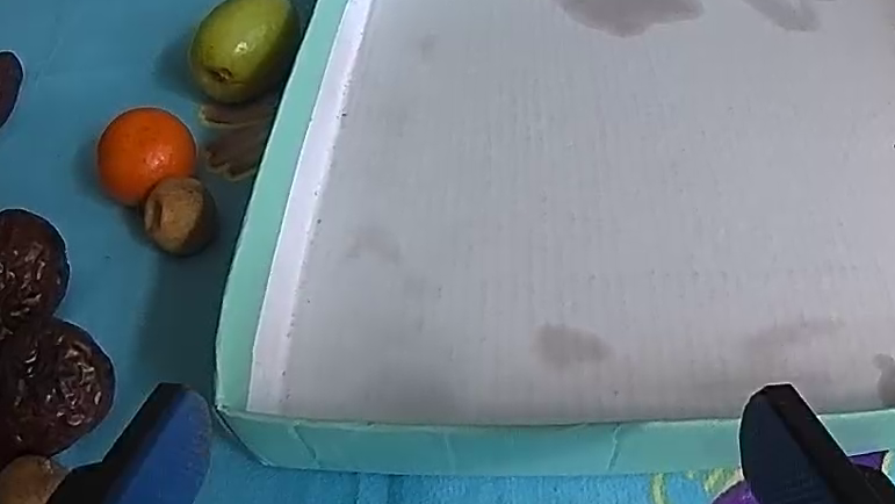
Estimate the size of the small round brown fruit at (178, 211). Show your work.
Actual size ≈ 2.5 cm
Opposite edges: (175, 177), (184, 256)
Size in pixels = √((184 − 175)² + (256 − 177)²) = 80 px
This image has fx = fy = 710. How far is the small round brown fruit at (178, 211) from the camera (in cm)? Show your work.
Distance = focal length × actual size ÷ size in pixels = 710 × 2.5 ÷ 80 = 22.2 cm
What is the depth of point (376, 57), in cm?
27.1
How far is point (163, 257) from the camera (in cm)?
21.5
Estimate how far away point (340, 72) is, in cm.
26.1
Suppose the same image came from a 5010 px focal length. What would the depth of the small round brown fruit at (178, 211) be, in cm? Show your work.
Distance = focal length × actual size ÷ size in pixels = 5010 × 2.5 ÷ 80 = 156.6 cm
